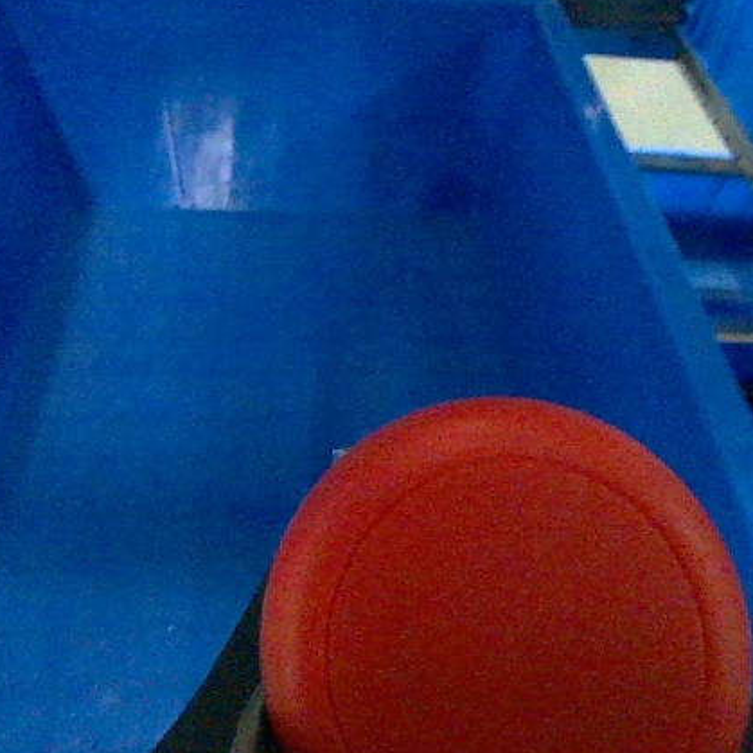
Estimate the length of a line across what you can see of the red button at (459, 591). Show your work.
Actual size ≈ 4.3 cm
Edge pixels: (265, 591), (743, 591)
Size in the image = 743 - 265 = 478 px
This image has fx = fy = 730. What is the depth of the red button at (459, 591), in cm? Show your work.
Distance = focal length * actual size / size in the image = 730 * 4.3 / 478 = 6.6 cm
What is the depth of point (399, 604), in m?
0.062
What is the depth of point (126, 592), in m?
0.385
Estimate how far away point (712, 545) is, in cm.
6.4
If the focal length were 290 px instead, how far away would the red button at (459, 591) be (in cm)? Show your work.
Distance = focal length * actual size / size in the image = 290 * 4.3 / 478 = 2.6 cm
